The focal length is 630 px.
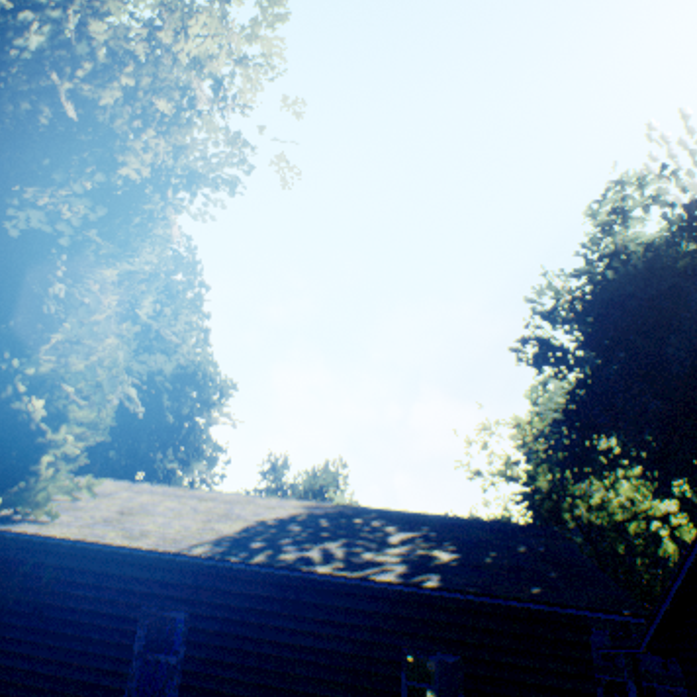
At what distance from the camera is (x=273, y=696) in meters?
12.4

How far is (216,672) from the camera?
496 inches

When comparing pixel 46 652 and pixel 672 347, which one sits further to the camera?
pixel 672 347

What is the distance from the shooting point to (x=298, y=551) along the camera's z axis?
42.9 feet

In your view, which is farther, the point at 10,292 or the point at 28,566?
the point at 10,292

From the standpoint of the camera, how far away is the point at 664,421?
26.5m

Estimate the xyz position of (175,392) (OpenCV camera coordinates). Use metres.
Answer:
(-8.90, 2.14, 31.49)

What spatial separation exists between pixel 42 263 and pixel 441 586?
10.7m

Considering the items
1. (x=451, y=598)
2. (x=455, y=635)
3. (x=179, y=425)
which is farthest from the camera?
(x=179, y=425)

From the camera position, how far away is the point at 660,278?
30.8 meters

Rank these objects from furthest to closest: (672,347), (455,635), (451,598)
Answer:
(672,347) → (455,635) → (451,598)

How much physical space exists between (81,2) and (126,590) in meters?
11.6

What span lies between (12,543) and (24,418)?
109 inches

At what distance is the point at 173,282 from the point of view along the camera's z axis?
2546 centimetres

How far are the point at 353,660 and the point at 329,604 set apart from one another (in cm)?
95

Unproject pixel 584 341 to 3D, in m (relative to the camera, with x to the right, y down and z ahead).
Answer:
(9.33, -0.59, 28.20)

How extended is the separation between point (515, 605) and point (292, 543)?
4282 millimetres

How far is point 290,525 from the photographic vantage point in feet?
50.1

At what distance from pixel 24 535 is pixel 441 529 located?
9468 mm

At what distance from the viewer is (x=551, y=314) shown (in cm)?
4270

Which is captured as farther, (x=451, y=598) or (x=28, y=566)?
(x=28, y=566)

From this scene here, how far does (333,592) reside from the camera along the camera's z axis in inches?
513

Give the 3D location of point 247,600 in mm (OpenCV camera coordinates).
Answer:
(-2093, 4759, 13025)
